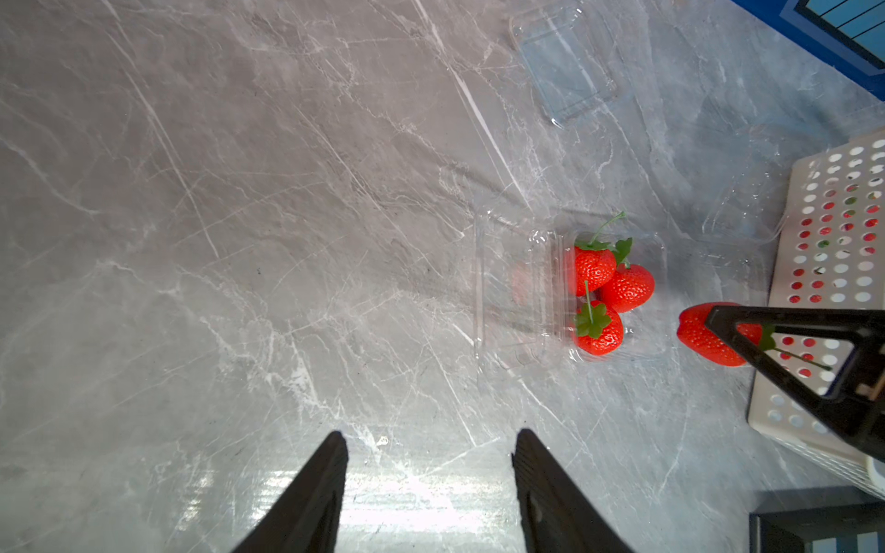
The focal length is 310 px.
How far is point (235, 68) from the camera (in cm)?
21.1
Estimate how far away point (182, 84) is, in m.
0.201
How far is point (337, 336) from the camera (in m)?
0.215
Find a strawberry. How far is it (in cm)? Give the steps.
Location: (628, 289)
Edge pixels: (612, 275), (644, 302)
Apparent size = √((644 − 612)² + (302 − 275)²) = 42 px
True size ≈ 3.6 cm
Distance = focal length × true size / apparent size = 310 × 3.6 / 42 = 26.6 cm
